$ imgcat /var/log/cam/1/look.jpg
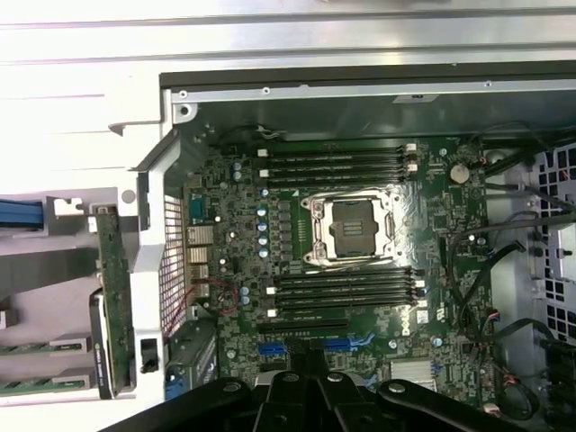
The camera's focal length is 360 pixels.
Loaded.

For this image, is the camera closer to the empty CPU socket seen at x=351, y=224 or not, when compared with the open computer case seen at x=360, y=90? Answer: No
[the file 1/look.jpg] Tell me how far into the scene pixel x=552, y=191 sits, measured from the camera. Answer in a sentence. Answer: The depth is 0.359 m.
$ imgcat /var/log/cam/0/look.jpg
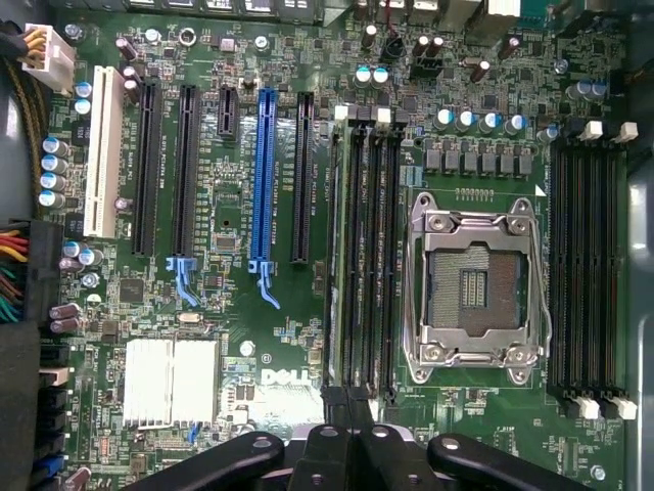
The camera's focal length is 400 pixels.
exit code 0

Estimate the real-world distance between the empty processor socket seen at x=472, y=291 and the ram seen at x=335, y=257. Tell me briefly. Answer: Close to 0.078 m.
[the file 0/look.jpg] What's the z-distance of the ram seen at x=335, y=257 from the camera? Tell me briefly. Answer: Roughly 0.218 m from the viewpoint.
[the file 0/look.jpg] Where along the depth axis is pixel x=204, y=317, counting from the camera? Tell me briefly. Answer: 0.214 m, roughly.
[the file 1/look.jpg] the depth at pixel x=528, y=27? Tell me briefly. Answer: 0.390 m, roughly.
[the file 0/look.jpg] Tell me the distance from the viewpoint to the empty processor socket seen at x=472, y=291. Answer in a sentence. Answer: It's 0.221 m away.
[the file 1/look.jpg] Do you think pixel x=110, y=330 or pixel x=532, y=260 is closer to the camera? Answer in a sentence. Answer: Pretty sure it's pixel x=110, y=330.
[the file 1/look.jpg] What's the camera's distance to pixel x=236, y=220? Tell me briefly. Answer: 0.360 m from the camera.
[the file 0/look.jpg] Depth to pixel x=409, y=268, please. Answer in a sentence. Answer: That's 0.219 m.
